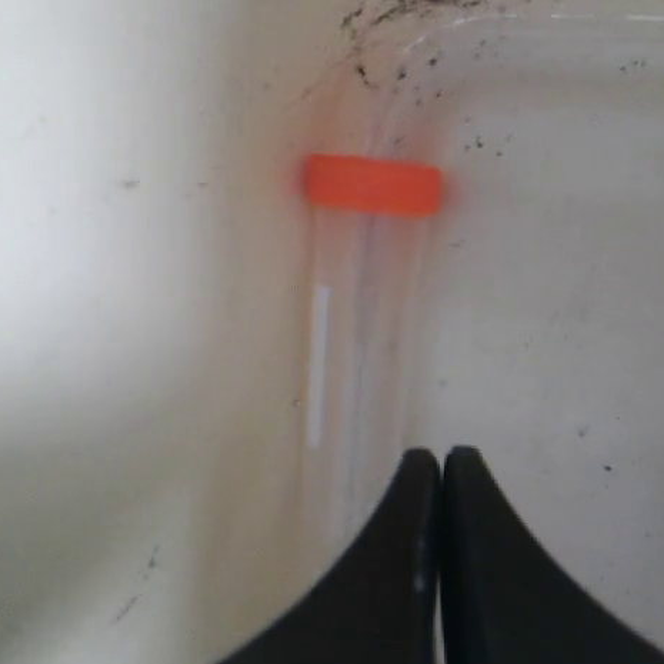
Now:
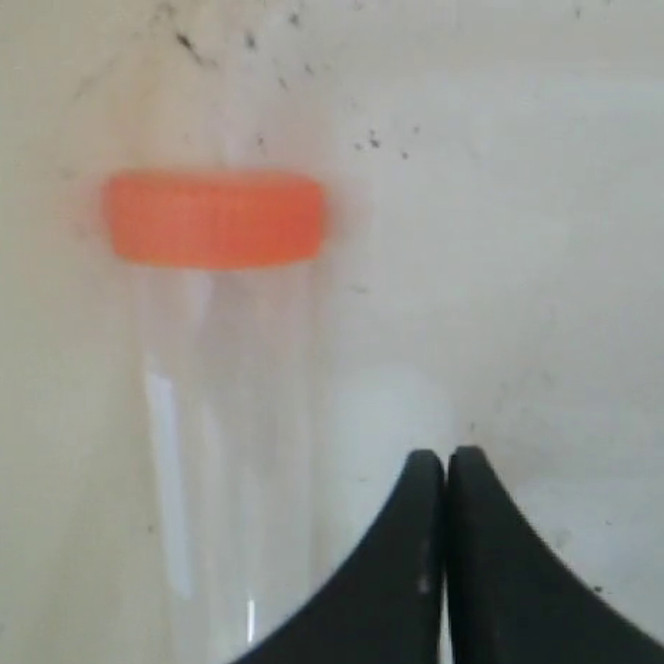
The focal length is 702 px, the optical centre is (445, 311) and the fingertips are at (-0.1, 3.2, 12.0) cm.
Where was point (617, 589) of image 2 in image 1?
[620, 466]
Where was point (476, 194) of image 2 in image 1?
[546, 182]
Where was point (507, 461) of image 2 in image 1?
[547, 371]
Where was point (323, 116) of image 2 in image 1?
[446, 126]
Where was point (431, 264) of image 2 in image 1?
[512, 227]
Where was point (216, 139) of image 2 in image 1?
[370, 136]
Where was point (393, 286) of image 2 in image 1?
[484, 241]
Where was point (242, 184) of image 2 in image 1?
[391, 164]
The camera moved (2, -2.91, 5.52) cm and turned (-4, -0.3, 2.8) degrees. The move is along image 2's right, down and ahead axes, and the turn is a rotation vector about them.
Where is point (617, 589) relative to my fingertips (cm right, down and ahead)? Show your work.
Same point in image 1: (620, 466)
Lens distortion: small
With the camera's turn undone = (620, 466) rotated by (4, 0.3, -2.8) degrees = (628, 407)
Parallax in y = 407 - 589 = -182 px
Pixels from centre = 407 - 311 = 96 px
Depth = (focal length × move down - pixels from centre × move ahead) / parallax = (702 × (-2.91) - 96 × 5.52) / (-182) = (-2042.82 - 529.92) / (-182) = -2572.74 / (-182) = 14.1 cm
Right of the camera = (x - centre x) × depth / focal length = (617 - 445) × 14.1 / 702 = 3.5 cm
Down from the camera = (y - centre y) × depth / focal length = (589 - 311) × 14.1 / 702 = 5.6 cm
From the fingertips = (right, down, depth) - fingertips = (3.5, 5.6, 14.1) - (-0.1, 3.2, 12.0) = (3.6, 2.4, 2.1) cm
Between the fingers? no
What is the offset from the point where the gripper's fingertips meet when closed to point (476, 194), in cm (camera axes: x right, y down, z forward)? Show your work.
Same point in image 1: (546, 182)
Lens distortion: small
With the camera's turn undone = (546, 182) rotated by (4, 0.3, -2.8) degrees = (544, 126)
Parallax in x = 544 - 476 = 68 px
Pixels from centre = 544 - 445 = 99 px
Depth = (focal length × move right - pixels from centre × move ahead) / parallax = (702 × 2 - 99 × 5.52) / 68 = (1404 - 546.48) / 68 = 857.52 / 68 = 12.6 cm
Right of the camera = (x - centre x) × depth / focal length = (476 - 445) × 12.6 / 702 = 0.6 cm
Down from the camera = (y - centre y) × depth / focal length = (194 - 311) × 12.6 / 702 = -2.1 cm
From the fingertips = (right, down, depth) - fingertips = (0.6, -2.1, 12.6) - (-0.1, 3.2, 12.0) = (0.7, -5.3, 0.6) cm
Between the fingers? no
